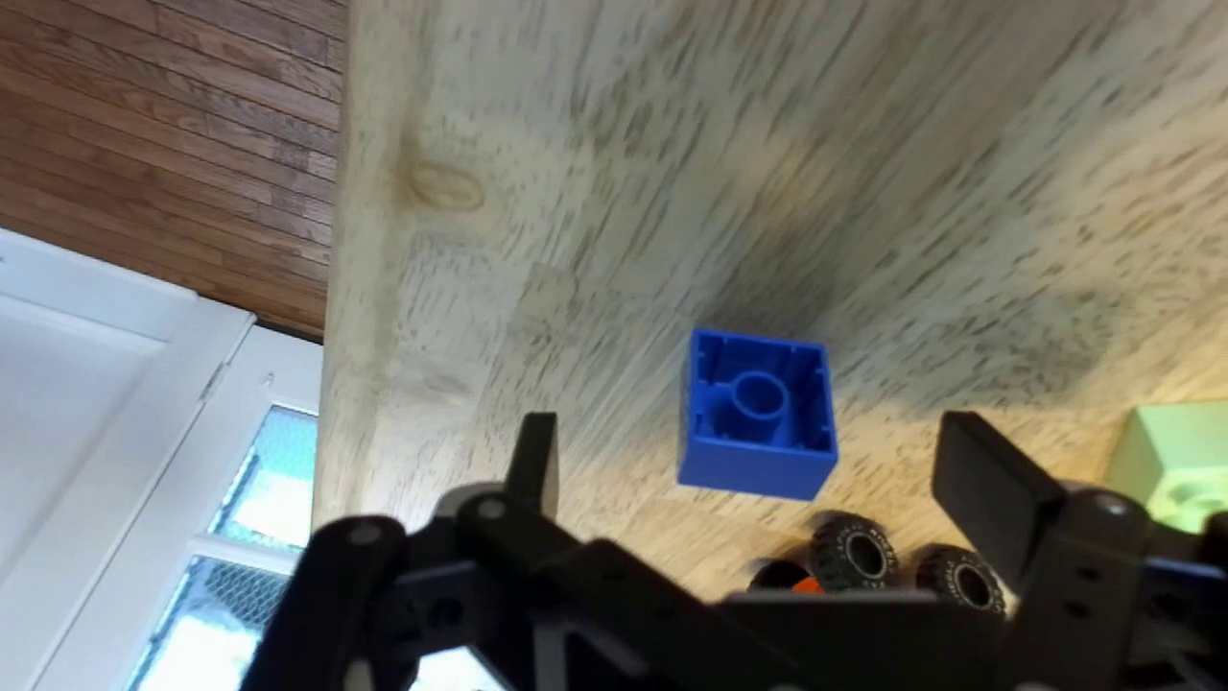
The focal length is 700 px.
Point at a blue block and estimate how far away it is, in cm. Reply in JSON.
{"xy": [758, 469], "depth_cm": 14.9}
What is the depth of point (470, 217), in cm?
14.6
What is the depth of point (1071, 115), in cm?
11.6
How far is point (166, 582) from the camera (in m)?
1.315
